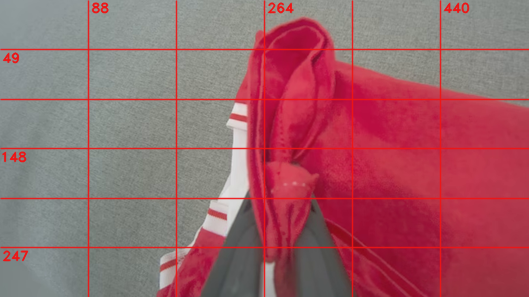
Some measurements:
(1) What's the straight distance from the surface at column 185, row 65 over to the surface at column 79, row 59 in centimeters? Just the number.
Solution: 14.4
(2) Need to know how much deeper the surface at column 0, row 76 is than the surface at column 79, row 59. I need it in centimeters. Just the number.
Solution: 5.9
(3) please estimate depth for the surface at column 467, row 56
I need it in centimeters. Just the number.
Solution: 15.9
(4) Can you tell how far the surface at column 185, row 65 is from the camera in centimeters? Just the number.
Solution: 23.4
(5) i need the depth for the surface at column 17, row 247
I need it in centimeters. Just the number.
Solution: 22.3
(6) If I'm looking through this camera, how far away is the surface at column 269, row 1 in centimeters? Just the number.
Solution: 24.0
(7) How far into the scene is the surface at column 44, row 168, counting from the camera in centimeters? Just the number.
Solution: 24.9
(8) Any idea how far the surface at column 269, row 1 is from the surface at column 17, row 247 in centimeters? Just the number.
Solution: 29.6
